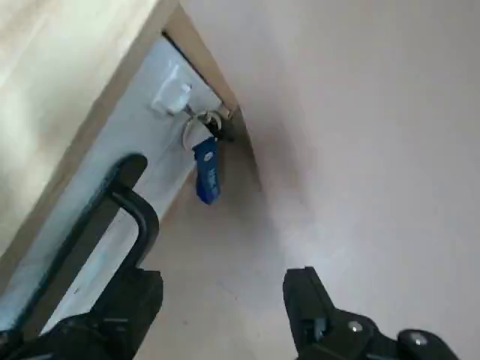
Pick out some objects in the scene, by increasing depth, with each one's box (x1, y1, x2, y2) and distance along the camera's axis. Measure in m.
1. wooden cabinet: [0, 0, 236, 293], 0.103 m
2. white wall hook: [151, 64, 192, 116], 0.144 m

